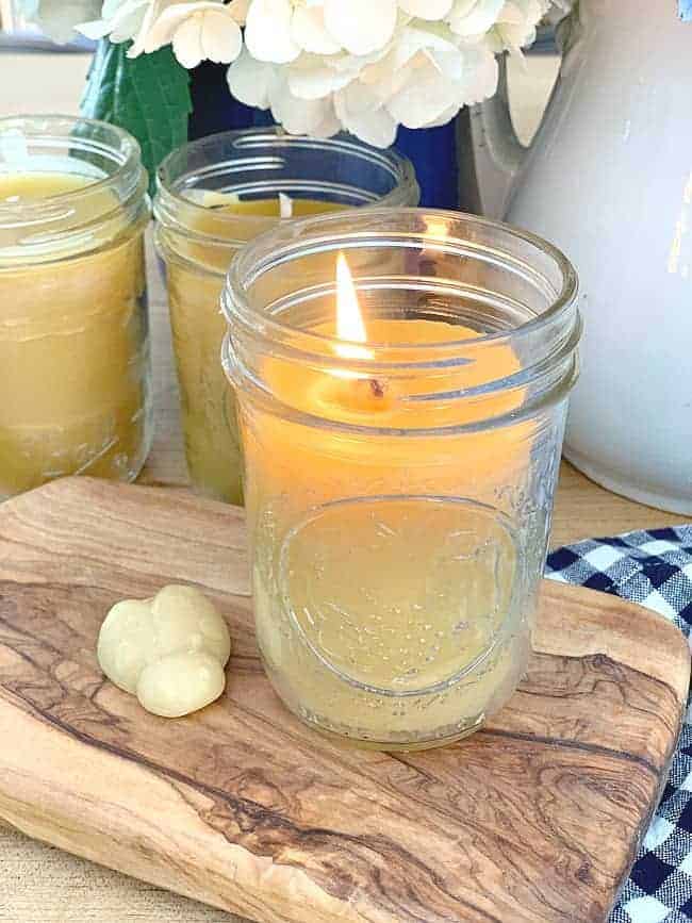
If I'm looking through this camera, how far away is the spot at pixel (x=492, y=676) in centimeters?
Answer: 47.3 cm
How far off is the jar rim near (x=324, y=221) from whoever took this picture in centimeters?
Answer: 48.6 cm
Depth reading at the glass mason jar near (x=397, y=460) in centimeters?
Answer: 43.6 cm
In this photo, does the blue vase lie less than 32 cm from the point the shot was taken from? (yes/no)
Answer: no
